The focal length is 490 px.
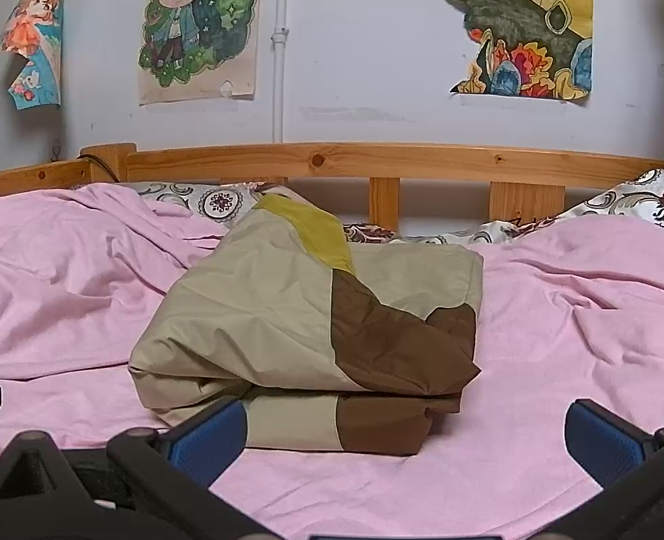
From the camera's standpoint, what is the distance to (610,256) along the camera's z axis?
1.627 feet

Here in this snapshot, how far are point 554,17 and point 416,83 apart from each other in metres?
0.268

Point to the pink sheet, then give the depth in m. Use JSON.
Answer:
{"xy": [636, 354], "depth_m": 0.386}

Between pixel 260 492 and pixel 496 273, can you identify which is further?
pixel 496 273

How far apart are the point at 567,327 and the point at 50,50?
1.093 meters

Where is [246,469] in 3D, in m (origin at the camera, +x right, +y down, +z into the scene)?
(-0.063, 0.139, 0.330)

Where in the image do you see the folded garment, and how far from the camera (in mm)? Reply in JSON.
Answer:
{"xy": [314, 334], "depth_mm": 378}

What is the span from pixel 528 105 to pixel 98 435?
0.764 m

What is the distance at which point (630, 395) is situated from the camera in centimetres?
34.4

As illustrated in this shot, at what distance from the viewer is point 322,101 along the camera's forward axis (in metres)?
0.847

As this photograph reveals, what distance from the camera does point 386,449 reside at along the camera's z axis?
0.335 metres

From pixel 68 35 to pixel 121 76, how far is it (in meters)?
0.223

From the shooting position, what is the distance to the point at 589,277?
0.499 metres

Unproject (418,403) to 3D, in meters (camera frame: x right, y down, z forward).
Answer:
(0.057, 0.089, 0.322)

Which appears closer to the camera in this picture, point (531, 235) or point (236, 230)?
point (236, 230)

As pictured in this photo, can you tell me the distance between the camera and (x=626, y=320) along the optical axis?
16.47 inches

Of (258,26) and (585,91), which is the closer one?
(585,91)

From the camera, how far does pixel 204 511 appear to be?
0.064 metres

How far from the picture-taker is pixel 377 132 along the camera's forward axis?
2.733 ft
